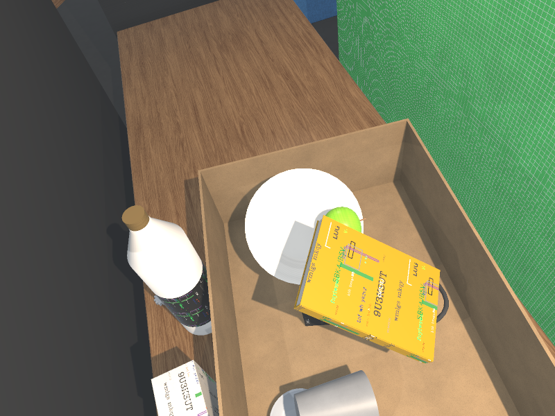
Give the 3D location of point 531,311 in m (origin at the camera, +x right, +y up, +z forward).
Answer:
(0.670, -0.273, 1.084)

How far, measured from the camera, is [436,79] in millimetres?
1159

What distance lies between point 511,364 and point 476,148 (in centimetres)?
65.4

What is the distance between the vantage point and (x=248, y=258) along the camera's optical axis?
82.6 centimetres

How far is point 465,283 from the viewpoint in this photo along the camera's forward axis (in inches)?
26.49

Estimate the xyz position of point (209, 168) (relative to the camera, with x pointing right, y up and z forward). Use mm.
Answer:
(-125, 72, 759)

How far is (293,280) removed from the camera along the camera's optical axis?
2.239 feet

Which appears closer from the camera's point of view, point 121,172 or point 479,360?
point 479,360

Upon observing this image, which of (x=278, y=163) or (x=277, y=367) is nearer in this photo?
(x=277, y=367)

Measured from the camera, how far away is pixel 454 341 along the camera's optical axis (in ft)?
2.191

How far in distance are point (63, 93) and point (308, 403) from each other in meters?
1.109

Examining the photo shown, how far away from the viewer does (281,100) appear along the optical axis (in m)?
1.120

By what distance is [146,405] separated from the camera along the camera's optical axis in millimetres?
1036

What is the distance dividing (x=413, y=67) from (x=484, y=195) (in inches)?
17.55

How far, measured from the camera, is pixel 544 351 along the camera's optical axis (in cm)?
48.7

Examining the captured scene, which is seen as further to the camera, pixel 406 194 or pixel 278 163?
pixel 406 194

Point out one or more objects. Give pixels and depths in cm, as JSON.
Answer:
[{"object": "plate", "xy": [292, 218], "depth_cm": 71.7}, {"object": "bottle", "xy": [169, 268], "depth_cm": 56.7}, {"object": "book", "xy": [370, 290], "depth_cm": 54.3}]

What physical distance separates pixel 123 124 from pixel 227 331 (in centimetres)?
142.1
